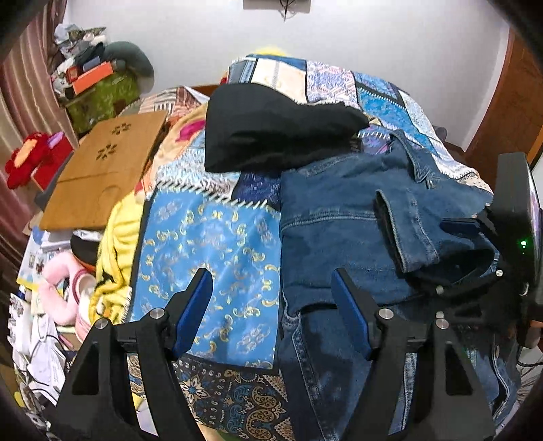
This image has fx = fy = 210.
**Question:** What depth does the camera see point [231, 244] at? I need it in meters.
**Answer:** Close to 0.238 meters.

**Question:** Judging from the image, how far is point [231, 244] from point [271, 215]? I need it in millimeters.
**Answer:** 66 millimeters

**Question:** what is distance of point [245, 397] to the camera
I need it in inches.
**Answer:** That's 6.0 inches.

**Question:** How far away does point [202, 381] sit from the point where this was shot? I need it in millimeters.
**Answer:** Roughly 163 millimeters from the viewpoint.

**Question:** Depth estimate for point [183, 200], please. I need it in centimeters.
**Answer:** I'd say 24.6 centimeters.

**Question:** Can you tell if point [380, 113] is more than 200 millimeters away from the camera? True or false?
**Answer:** true

